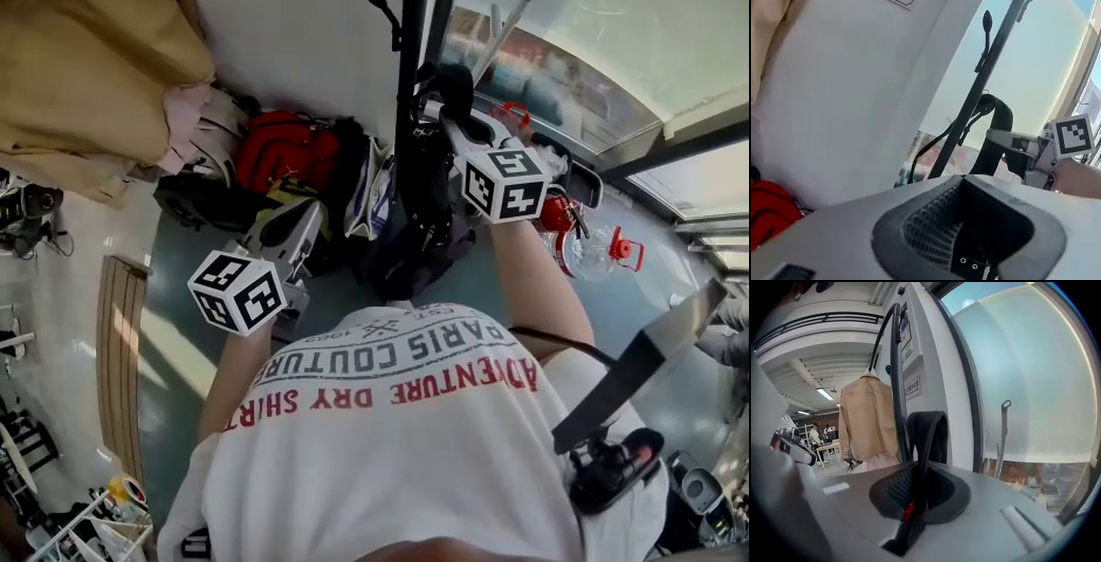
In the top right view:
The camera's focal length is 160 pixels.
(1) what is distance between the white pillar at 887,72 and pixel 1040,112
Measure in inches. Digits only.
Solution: 41.6
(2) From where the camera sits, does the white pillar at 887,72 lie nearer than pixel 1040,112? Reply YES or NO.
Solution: YES.
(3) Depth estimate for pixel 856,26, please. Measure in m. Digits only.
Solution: 0.403
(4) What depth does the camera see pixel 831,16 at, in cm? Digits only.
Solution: 38.2
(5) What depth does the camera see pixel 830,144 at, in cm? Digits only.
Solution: 57.8
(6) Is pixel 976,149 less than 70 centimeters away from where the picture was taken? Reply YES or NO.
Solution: NO.
